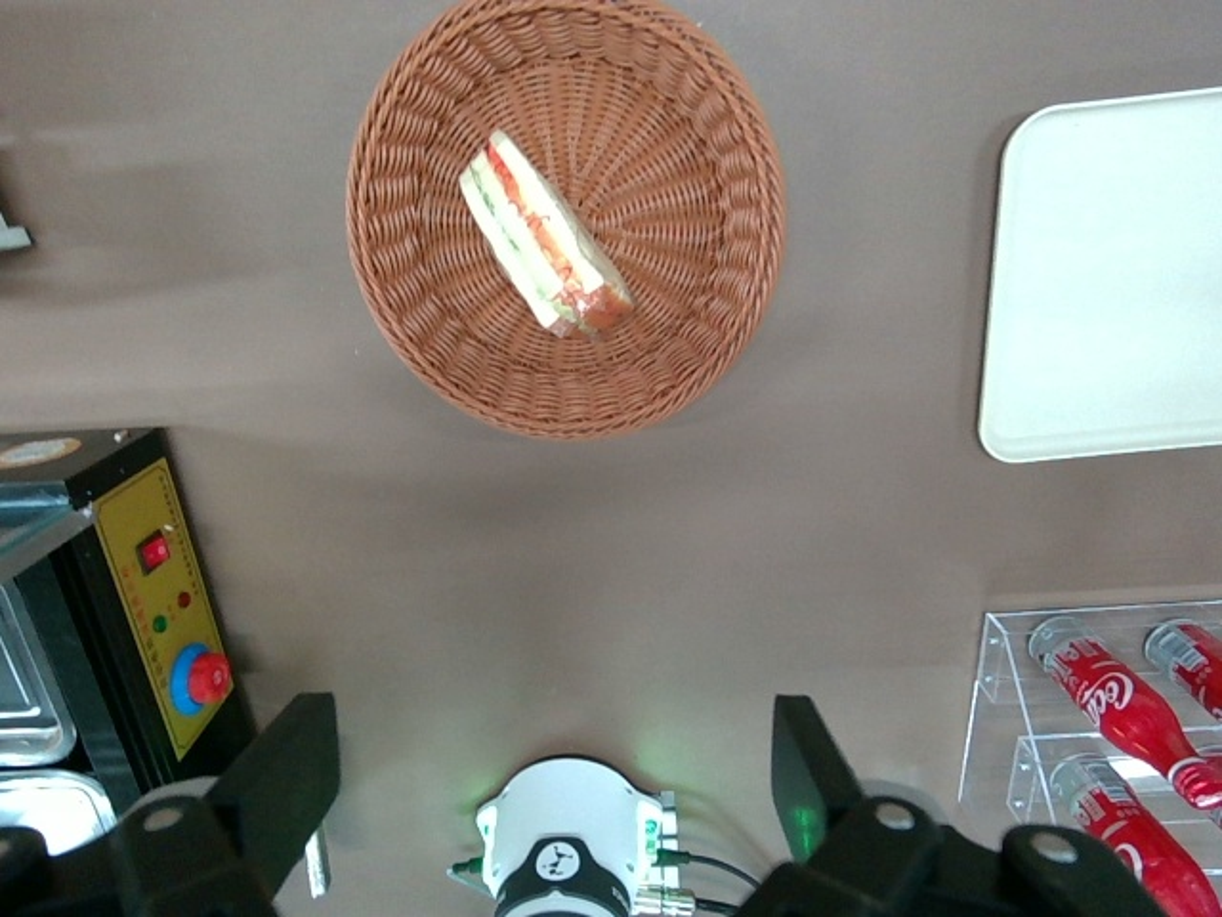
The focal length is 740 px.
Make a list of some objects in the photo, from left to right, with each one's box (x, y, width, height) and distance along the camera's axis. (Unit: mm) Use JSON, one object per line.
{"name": "clear plastic container", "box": [0, 770, 116, 86], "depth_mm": 597}
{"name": "brown wicker basket", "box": [348, 0, 437, 439], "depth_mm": 512}
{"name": "wrapped sandwich", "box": [460, 132, 174, 206], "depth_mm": 441}
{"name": "clear acrylic bottle rack", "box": [959, 602, 263, 290], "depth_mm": 716}
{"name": "white tray", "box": [980, 88, 242, 374], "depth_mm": 573}
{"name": "red bottle", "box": [1029, 615, 193, 195], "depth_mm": 569}
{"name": "red bottle", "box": [1050, 755, 172, 162], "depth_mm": 598}

